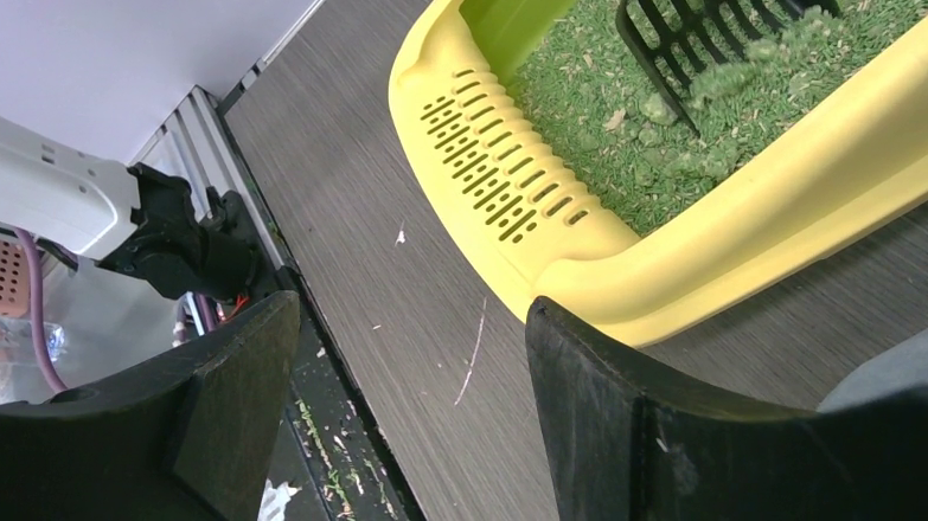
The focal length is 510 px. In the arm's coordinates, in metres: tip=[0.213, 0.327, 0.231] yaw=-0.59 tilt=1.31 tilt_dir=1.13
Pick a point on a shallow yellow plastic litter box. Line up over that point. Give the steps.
Shallow yellow plastic litter box: at (834, 178)
Going straight down, the gripper lands at: (586, 386)
Error right in the image ≈ 0.128 m
Error up in the image ≈ 0.055 m
Image right, in the arm's axes = (cos(yaw), sin(yaw)) = (cos(-0.59), sin(-0.59)) = (0.831, -0.556)
Image up, in the arm's axes = (-sin(yaw), cos(yaw)) = (0.556, 0.831)
Move = error right × image right + error up × image up = 0.128 × (0.831, -0.556) + 0.055 × (0.556, 0.831) = (0.137, -0.025) m
Target = tip + move = (0.213, 0.327) + (0.137, -0.025) = (0.350, 0.302) m
Distance to move = √(0.137² + (-0.025)²) = 0.139 m
Lined up already (within 0.02 m)? 0.139 ≥ 0.02, so no
